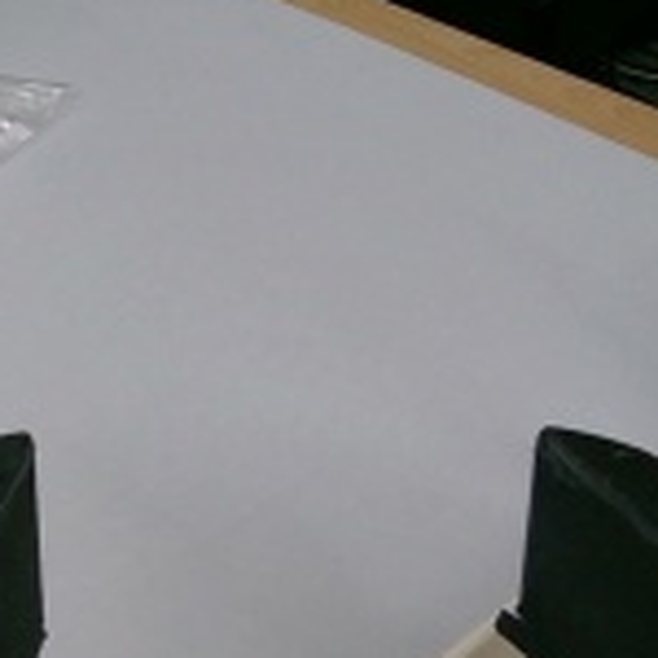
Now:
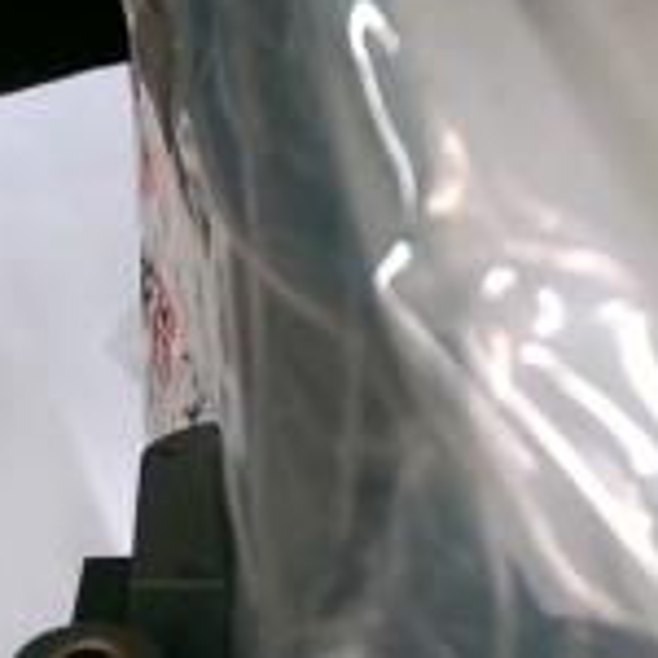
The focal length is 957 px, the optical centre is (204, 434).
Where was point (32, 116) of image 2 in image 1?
out of view
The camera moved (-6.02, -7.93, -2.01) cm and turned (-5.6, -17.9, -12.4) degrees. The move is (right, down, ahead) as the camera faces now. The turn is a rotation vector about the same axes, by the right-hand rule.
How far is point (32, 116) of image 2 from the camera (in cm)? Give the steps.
In image 1: out of view, so can't triangulate
Depth by eye ~ 52.9 cm
